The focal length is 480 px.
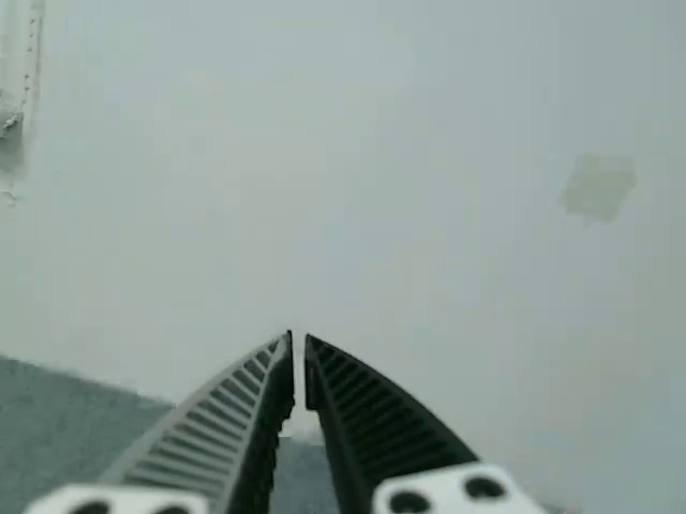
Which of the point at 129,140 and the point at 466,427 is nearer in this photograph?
the point at 129,140

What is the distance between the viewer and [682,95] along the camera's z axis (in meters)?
0.42

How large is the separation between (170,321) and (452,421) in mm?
318

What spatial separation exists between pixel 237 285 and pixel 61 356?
0.20m

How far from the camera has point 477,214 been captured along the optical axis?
0.46 meters

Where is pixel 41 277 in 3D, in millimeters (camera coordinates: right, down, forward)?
(-297, 18, 480)

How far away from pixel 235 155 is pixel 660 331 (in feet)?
1.49

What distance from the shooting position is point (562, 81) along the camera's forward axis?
0.43 meters

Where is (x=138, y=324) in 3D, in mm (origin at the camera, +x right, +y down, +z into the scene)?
(-207, 67, 494)

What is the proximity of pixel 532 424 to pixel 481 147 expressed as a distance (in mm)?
304

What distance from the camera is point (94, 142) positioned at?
17.45 inches

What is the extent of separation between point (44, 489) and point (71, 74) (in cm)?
35.3

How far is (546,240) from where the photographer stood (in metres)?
0.47

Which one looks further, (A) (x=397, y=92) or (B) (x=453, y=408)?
(B) (x=453, y=408)

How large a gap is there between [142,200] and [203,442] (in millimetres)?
416

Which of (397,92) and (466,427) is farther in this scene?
(466,427)

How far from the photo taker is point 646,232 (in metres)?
0.46

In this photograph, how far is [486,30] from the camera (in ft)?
1.37

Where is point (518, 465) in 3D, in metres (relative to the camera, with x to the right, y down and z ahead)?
(0.197, 0.230, 0.543)

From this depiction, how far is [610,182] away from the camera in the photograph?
44.9cm

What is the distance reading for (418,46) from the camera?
0.42 meters
